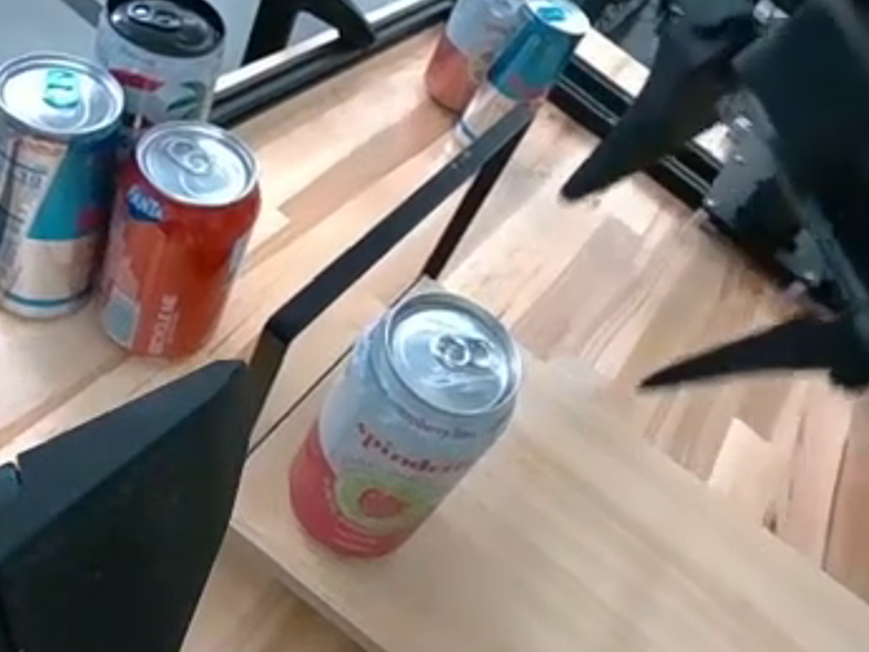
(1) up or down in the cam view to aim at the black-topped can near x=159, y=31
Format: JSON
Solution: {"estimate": "up"}
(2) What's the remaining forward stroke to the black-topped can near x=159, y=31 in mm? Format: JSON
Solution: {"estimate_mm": 295}
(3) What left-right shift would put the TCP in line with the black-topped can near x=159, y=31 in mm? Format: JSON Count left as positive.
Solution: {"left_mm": 159}
